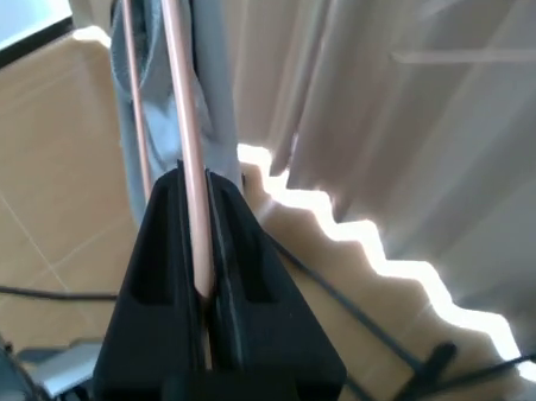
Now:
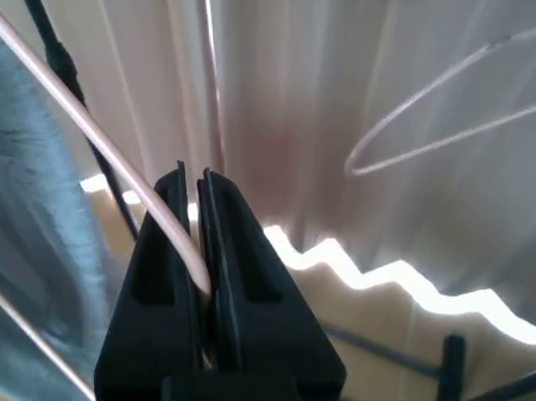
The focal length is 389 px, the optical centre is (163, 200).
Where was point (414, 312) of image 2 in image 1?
[423, 310]
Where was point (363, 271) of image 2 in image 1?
[389, 257]
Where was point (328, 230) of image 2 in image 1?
[373, 212]
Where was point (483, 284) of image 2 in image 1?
[496, 307]
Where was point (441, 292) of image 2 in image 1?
[455, 302]
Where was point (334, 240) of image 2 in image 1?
[375, 223]
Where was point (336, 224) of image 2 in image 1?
[383, 208]
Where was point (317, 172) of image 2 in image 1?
[384, 147]
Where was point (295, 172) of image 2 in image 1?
[363, 142]
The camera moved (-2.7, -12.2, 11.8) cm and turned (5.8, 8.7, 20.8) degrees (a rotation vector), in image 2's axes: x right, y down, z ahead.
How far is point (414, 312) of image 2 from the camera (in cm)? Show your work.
Match in image 1: (423, 310)
Lens distortion: small
Corrected for the turn = (423, 310) rotated by (-5.8, -8.7, -20.8) degrees = (377, 257)
Parallax in y = 257 - 312 = -55 px
Pixels from centre = 257 - 200 = 57 px
Depth = (focal length * move down - pixels from centre * move ahead) / parallax = (389 * (-12.2) - 57 * 11.8) / (-55) = (-4745.8 - 672.6) / (-55) = -5418.4 / (-55) = 98.5 cm
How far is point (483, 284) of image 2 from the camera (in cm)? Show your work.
Match in image 1: (496, 307)
Lens distortion: too large to triangulate
Depth by eye ≈ 91.8 cm
